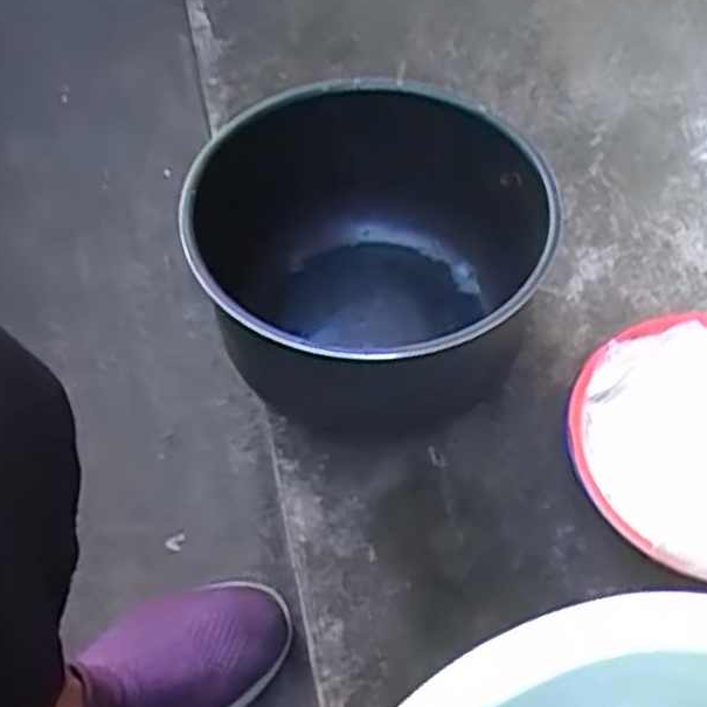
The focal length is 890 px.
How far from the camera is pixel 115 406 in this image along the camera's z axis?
2.635ft

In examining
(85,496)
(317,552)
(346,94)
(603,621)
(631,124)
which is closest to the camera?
(603,621)

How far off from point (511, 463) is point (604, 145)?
0.362 metres

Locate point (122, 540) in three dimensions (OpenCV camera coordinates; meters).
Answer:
(-0.189, 0.153, 0.732)

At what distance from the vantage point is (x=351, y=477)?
612 mm

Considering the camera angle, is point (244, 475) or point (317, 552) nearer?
point (317, 552)

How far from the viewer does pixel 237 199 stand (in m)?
0.692

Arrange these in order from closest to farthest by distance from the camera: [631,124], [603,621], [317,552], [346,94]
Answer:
1. [603,621]
2. [317,552]
3. [346,94]
4. [631,124]

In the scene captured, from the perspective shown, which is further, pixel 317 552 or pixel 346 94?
pixel 346 94

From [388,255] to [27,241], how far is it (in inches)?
19.83

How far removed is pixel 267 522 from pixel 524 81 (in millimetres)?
489

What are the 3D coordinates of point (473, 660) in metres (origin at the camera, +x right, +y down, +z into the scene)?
(0.052, 0.133, 0.380)

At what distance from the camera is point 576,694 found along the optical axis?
0.390 m

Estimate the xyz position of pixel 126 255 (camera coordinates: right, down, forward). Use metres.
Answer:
(-0.264, -0.114, 1.051)

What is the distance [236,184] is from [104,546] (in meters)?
0.311

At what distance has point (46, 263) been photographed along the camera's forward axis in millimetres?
1051

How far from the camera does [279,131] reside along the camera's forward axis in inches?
24.74

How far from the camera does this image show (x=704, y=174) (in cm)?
78.6

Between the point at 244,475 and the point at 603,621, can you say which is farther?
the point at 244,475

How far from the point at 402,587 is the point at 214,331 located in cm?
38.3

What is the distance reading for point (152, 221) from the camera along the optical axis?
40.42 inches

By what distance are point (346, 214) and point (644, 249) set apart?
0.248m

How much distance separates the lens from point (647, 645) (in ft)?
1.213
